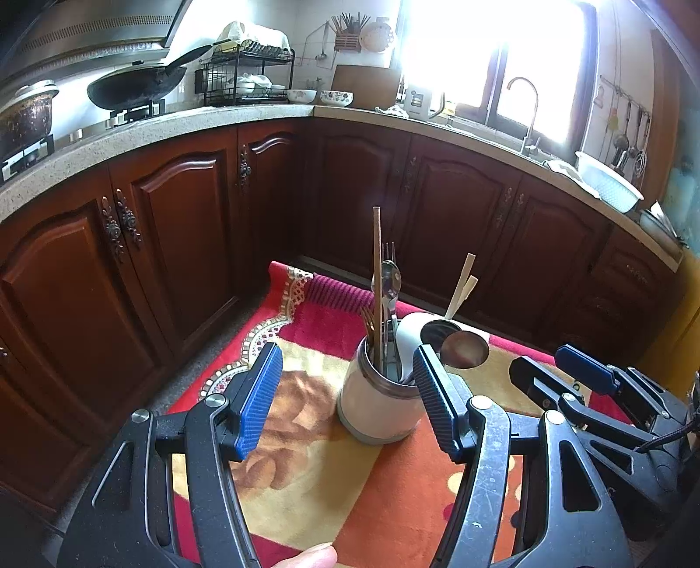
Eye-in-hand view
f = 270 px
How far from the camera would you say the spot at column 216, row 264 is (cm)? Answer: around 79.6 cm
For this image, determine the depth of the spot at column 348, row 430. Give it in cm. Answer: around 29.0 cm
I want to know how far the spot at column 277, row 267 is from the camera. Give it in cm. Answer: around 44.1 cm
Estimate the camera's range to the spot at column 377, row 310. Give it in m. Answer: around 0.246 m
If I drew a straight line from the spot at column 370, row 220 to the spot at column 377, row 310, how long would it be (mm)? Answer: around 880 mm
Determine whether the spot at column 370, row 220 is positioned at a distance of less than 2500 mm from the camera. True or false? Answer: true
